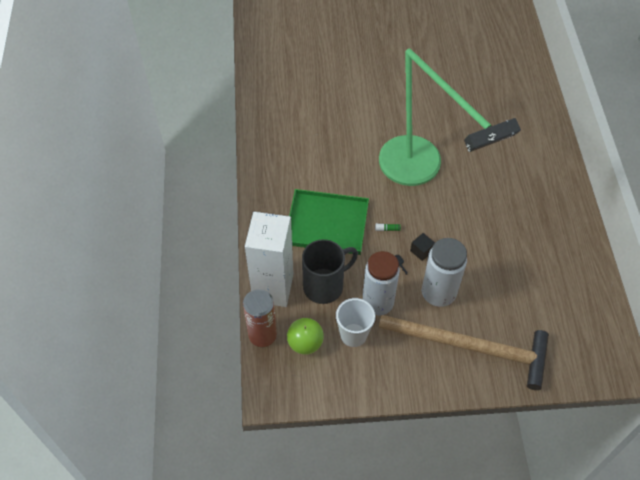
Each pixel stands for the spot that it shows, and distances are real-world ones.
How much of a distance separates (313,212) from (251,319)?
337 mm

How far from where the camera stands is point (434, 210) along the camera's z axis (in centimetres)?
165.1

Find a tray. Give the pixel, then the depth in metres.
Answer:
[328, 218], 1.636 metres

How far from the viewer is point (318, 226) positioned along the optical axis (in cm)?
162.6

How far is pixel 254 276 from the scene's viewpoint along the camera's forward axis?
1448mm

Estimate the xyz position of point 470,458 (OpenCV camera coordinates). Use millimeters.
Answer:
(432, 628, 2294)

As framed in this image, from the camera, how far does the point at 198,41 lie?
320.0 centimetres

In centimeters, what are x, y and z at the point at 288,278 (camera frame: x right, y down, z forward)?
(-5.9, 7.2, 149.5)

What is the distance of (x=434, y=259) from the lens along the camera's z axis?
55.76 inches

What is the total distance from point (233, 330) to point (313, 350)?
110.1 cm

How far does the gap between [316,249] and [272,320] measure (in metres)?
0.17

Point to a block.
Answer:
(422,246)

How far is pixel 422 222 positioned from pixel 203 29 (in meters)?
1.92

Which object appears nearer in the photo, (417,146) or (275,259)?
(275,259)

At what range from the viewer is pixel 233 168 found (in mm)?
2856

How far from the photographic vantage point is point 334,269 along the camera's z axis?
155.6cm

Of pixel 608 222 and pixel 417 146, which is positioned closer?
pixel 608 222

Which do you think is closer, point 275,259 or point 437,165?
point 275,259

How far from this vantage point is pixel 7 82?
1244 millimetres
